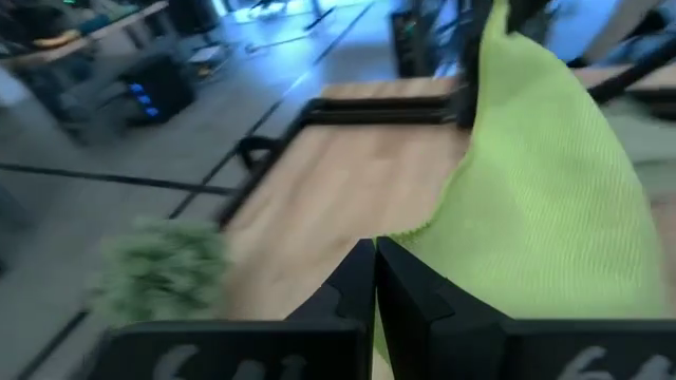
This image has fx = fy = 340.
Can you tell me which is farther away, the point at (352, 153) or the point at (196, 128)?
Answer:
point at (196, 128)
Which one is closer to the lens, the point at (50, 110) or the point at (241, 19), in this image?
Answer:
point at (50, 110)
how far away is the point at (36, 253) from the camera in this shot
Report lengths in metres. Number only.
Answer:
2.03
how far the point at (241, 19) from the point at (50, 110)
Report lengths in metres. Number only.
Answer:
2.57
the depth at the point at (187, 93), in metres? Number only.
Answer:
3.24
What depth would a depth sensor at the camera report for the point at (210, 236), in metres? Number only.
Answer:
0.40
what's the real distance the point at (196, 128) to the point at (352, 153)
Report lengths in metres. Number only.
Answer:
2.54
